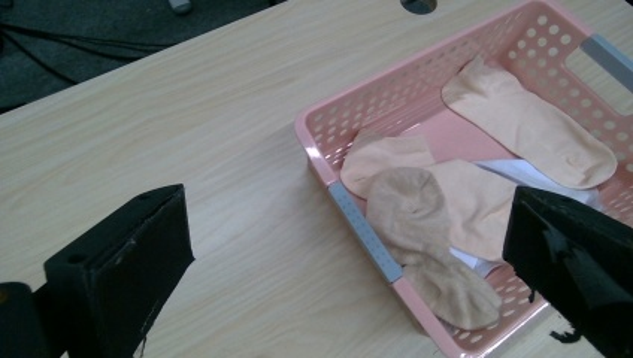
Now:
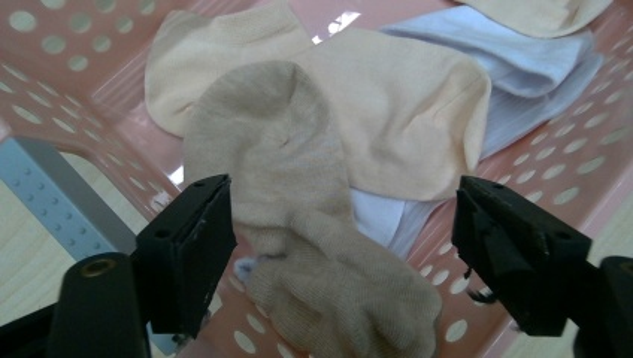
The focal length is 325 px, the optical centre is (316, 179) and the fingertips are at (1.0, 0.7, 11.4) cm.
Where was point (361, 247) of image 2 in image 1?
[464, 266]
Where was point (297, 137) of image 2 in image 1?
[423, 209]
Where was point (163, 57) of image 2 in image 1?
[356, 151]
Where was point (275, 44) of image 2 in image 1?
[413, 156]
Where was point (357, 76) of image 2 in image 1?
[460, 185]
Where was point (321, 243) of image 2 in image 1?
[444, 261]
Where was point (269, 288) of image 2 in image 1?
[414, 278]
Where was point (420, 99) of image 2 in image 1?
[494, 205]
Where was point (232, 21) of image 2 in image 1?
[393, 140]
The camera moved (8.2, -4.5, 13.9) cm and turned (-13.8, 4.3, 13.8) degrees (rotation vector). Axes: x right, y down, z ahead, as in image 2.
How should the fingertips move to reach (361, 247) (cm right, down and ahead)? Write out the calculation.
Match in image 1: (464, 266)
Lens distortion: small
With the camera's turn undone = (464, 266) rotated by (13.8, -4.3, -13.8) degrees = (439, 152)
Parallax in y = 152 - 247 = -95 px
Pixels from centre = 152 - 179 = -27 px
Depth = (focal length · move down - pixels from centre · move ahead) / parallax = (325 · (-4.5) - (-27) · 13.9) / (-95) = (-1462.5 - (-375.3)) / (-95) = -1087.2 / (-95) = 11.4 cm
Right of the camera = (x - centre x) · depth / focal length = (361 - 316) · 11.4 / 325 = 1.6 cm
Down from the camera = (y - centre y) · depth / focal length = (247 - 179) · 11.4 / 325 = 2.4 cm
From the fingertips = (right, down, depth) - fingertips = (1.6, 2.4, 11.4) - (1.0, 0.7, 11.4) = (0.6, 1.7, 0.0) cm
Between the fingers? maybe
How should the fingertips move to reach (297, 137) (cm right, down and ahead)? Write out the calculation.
Match in image 1: (423, 209)
Lens distortion: small
With the camera's turn undone = (423, 209) rotated by (13.8, -4.3, -13.8) degrees = (393, 108)
Parallax in x = 393 - 297 = 96 px
Pixels from centre = 393 - 316 = 77 px
Depth = (focal length · move right - pixels from centre · move ahead) / parallax = (325 · 8.2 - 77 · 13.9) / 96 = (2665 - 1070.3) / 96 = 1594.7 / 96 = 16.6 cm
Right of the camera = (x - centre x) · depth / focal length = (297 - 316) · 16.6 / 325 = -1.0 cm
Down from the camera = (y - centre y) · depth / focal length = (137 - 179) · 16.6 / 325 = -2.1 cm
From the fingertips = (right, down, depth) - fingertips = (-1.0, -2.1, 16.6) - (1.0, 0.7, 11.4) = (-2.0, -2.8, 5.2) cm
Between the fingers? no
